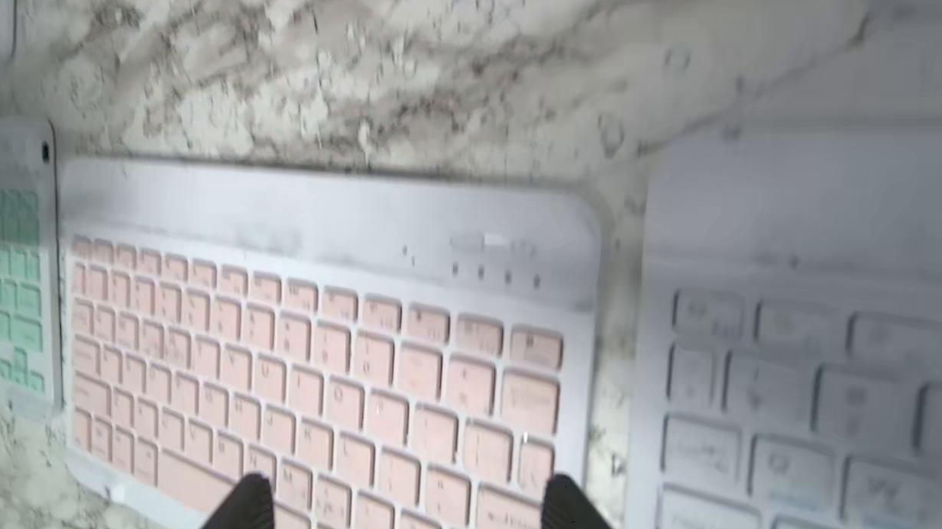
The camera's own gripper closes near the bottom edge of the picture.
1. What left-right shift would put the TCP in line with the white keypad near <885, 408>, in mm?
Right by 103 mm
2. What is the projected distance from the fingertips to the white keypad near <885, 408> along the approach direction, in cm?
2.0 cm
